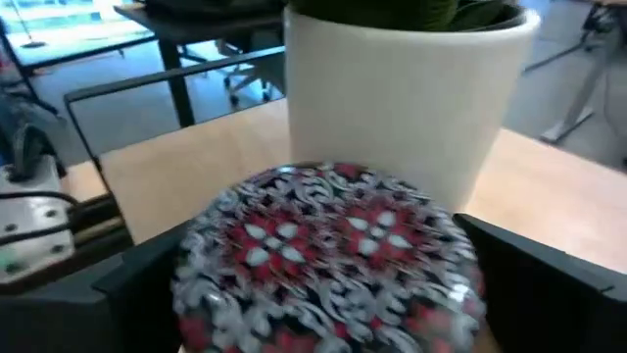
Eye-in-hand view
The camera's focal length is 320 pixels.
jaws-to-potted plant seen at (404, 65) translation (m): right by 0.012 / up by 0.054 / back by 0.012
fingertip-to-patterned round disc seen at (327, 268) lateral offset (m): left by 0.007
